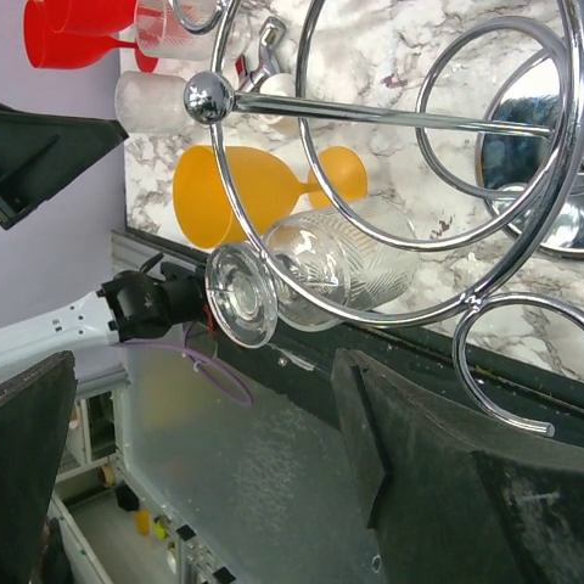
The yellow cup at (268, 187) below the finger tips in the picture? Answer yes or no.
No.

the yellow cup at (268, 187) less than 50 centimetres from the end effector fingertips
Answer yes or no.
Yes.

